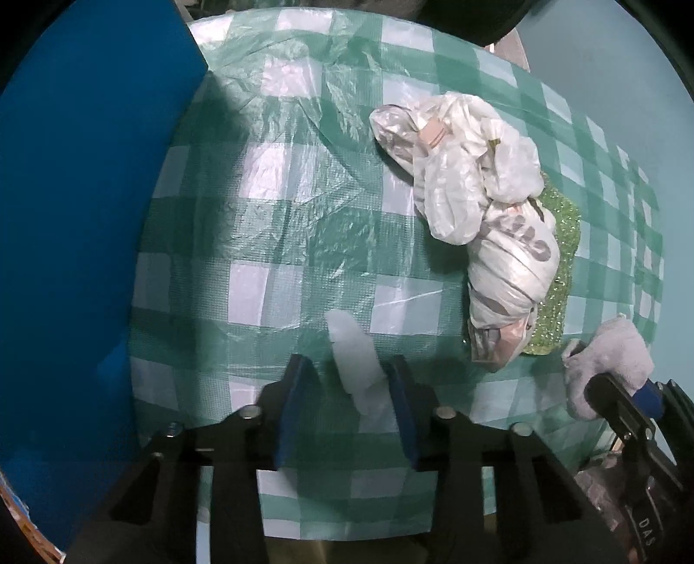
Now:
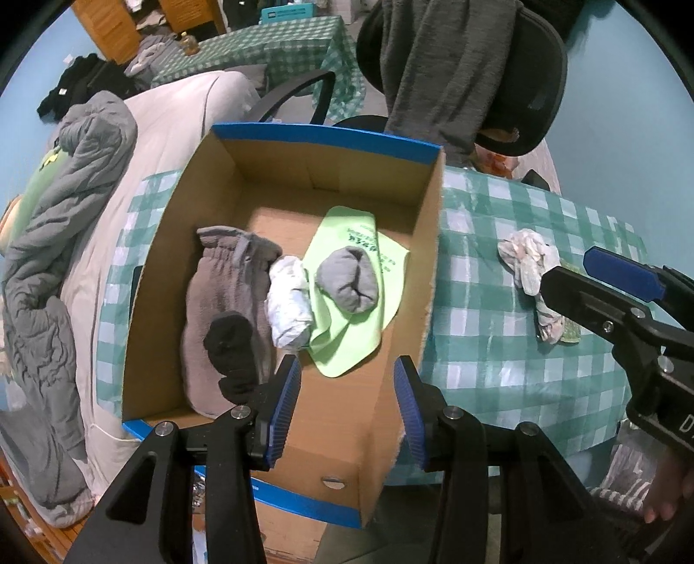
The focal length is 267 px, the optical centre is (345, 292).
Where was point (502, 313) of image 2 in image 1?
[370, 278]
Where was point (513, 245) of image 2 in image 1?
[414, 118]
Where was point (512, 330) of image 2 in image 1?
[397, 321]
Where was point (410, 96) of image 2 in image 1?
out of view
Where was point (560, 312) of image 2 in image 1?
moved
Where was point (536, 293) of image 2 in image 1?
[469, 239]
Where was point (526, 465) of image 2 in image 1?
on the gripper
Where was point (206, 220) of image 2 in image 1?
out of view
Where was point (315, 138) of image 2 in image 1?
out of view
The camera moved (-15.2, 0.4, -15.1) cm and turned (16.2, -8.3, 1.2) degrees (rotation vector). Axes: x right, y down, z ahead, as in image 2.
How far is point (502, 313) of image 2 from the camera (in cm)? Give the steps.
In image 1: (370, 278)
Lens distortion: too large to triangulate
Depth by eye: about 27.1 cm
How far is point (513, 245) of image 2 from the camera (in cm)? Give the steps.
In image 1: (414, 118)
Lens distortion: too large to triangulate
Depth by eye: about 26.7 cm
